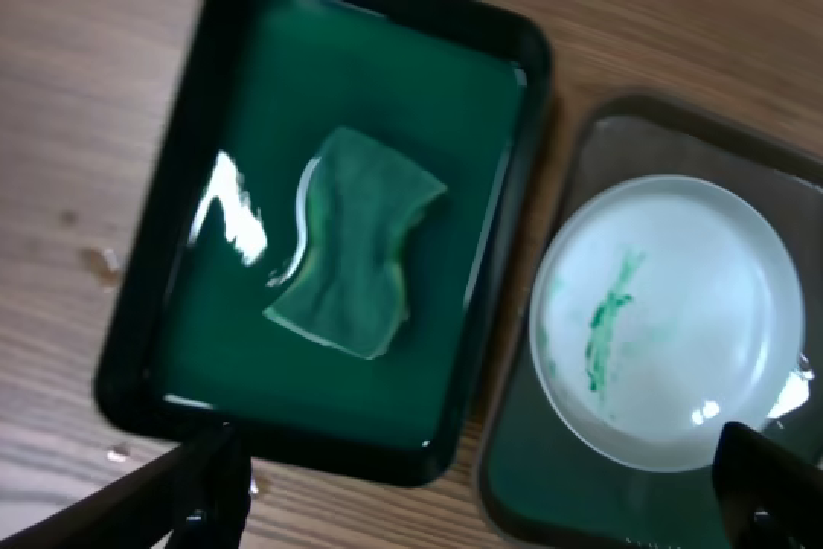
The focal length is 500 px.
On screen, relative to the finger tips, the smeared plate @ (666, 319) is higher.
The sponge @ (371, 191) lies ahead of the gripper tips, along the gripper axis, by 193 mm.
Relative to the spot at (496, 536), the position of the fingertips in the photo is higher.
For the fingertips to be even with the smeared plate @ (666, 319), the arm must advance 212 mm.
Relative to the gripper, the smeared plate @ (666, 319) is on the right.
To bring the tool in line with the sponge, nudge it left.
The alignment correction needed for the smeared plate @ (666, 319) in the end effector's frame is 123 mm right and 99 mm down.
